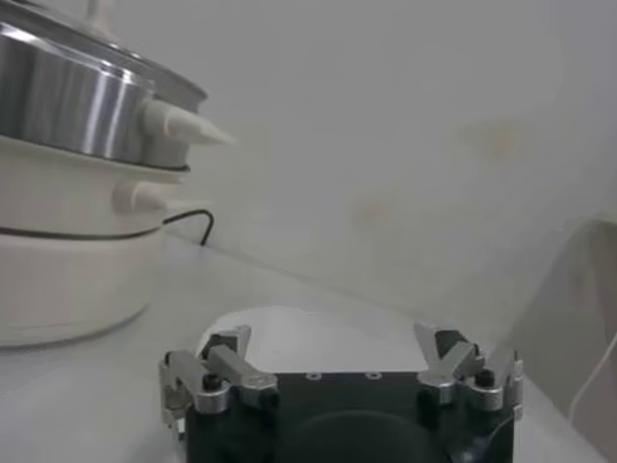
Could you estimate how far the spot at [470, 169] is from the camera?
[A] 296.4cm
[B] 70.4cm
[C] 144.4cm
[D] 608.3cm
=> [B]
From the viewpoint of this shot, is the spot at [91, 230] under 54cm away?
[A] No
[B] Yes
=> [B]
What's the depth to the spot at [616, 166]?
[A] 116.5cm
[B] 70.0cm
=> [B]
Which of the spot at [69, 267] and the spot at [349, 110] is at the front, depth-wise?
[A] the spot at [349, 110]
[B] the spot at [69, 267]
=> [B]
